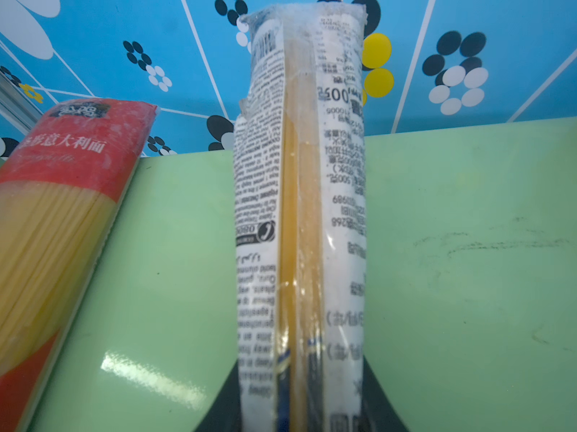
My fingers vs the white label located at (338, 36): how far apart, left to right? No need to be exact. Don't use digits. Answer: two centimetres right
Work out how far the white label located at (338, 36) is from the camera's viewpoint. No need to be exact. Don't use digits. Answer: ten centimetres
Find the gripper-frame vertical offset from the pointing axis to the white label located at (338, 36). No need to be exact. Don't use digits. Answer: ten centimetres up
